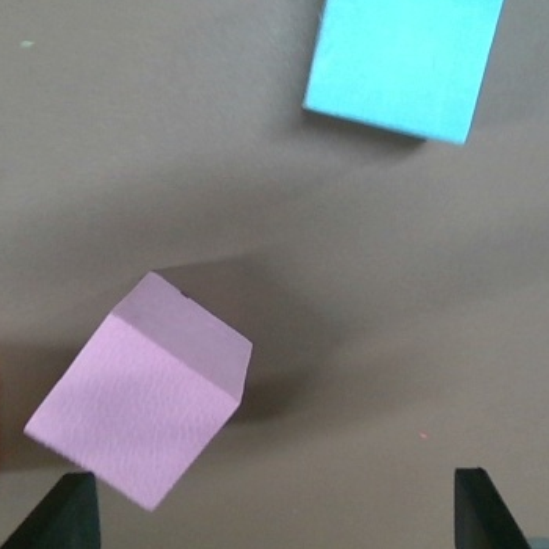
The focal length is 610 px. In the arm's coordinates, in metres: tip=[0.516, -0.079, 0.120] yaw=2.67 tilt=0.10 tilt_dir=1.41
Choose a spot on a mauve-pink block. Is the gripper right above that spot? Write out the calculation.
Mauve-pink block: at (141, 403)
Going straight down, the gripper lands at: (283, 325)
Gap right in the image ≈ -0.054 m
Gap up in the image ≈ -0.011 m
Image right, in the arm's axes = (cos(yaw), sin(yaw)) = (cos(2.67), sin(2.67)) = (-0.891, 0.454)
Image up, in the arm's axes = (-sin(yaw), cos(yaw)) = (-0.454, -0.891)
Move = gap right × image right + gap up × image up = -0.054 × (-0.891, 0.454) + (-0.011) × (-0.454, -0.891) = (0.053, -0.015) m
Goal = tip + move = (0.516, -0.079) + (0.053, -0.015) = (0.569, -0.094) m
Length of the move = √(0.053² + (-0.015)²) = 0.055 m
Lined up (within 0.02 m)? 0.055 ≥ 0.02, so no
